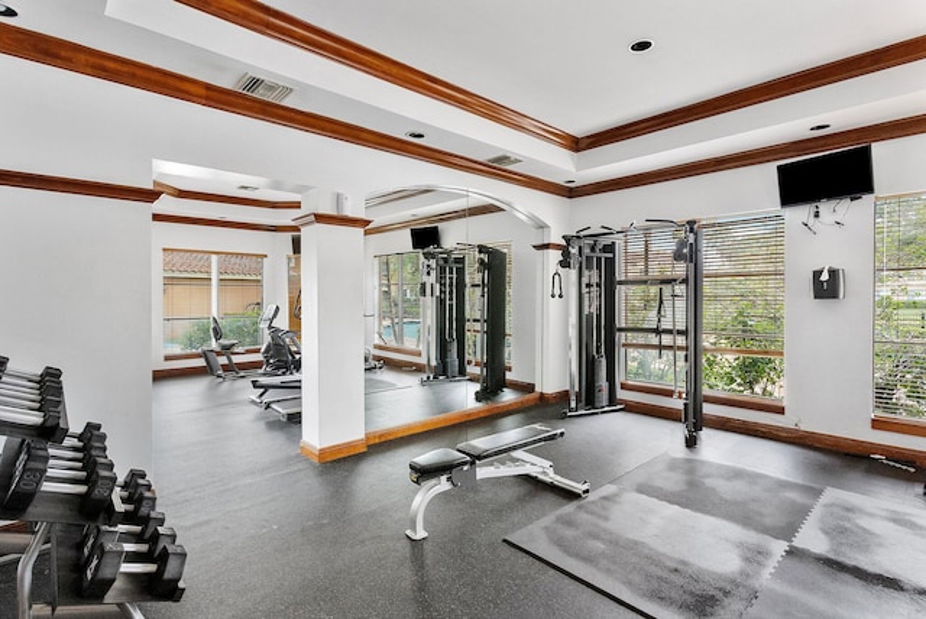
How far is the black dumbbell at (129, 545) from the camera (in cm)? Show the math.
Opposite edges: (81, 543), (176, 541)
Actual span ≈ 34.5 cm
Span in the image = sqrt((176 - 81)^2 + (543 - 541)^2) = 95 px
Focal length ≈ 460 px
Depth = focal length * actual span / span in the image = 460 * 34.5 / 95 = 167.1 cm
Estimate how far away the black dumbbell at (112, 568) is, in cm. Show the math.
Opposite edges: (82, 572), (183, 575)
Actual span ≈ 33.8 cm
Span in the image = sqrt((183 - 82)^2 + (575 - 572)^2) = 101 px
Depth = focal length * actual span / span in the image = 460 * 33.8 / 101 = 153.9 cm
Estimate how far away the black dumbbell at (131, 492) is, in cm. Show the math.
Opposite edges: (132, 468), (132, 522)
Actual span ≈ 21.4 cm
Span in the image = 522 - 468 = 54 px
Depth = focal length * actual span / span in the image = 460 * 21.4 / 54 = 182.3 cm
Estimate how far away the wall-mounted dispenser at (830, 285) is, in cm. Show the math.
Opposite edges: (828, 266), (828, 299)
Actual span ≈ 29.8 cm
Span in the image = 299 - 266 = 33 px
Depth = focal length * actual span / span in the image = 460 * 29.8 / 33 = 415.4 cm
